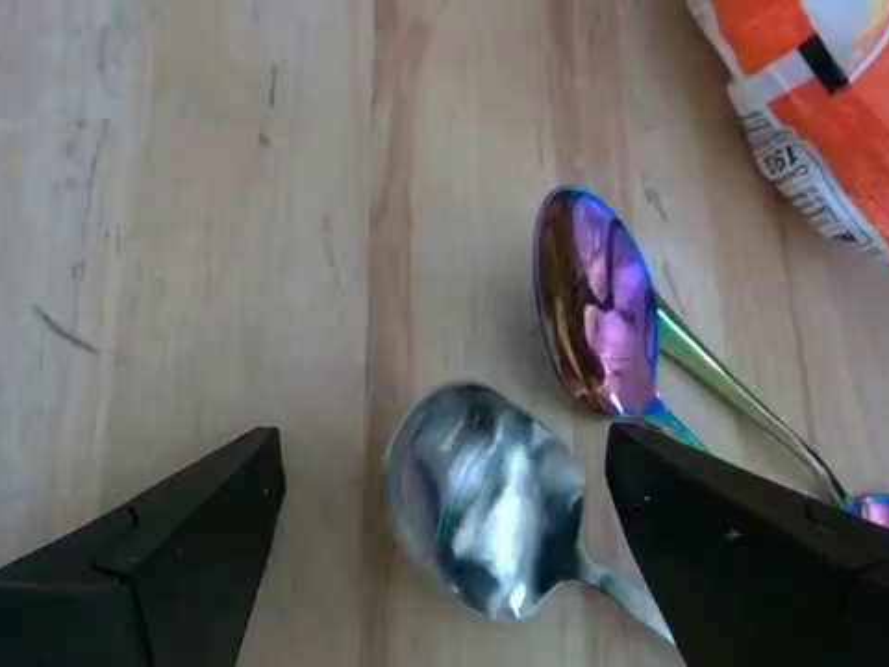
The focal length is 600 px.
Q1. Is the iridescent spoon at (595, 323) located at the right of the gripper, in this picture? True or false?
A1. True

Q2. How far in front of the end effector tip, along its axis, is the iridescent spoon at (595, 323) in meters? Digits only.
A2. 0.007

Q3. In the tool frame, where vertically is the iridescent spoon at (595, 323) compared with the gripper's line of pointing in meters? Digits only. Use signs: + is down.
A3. -0.021

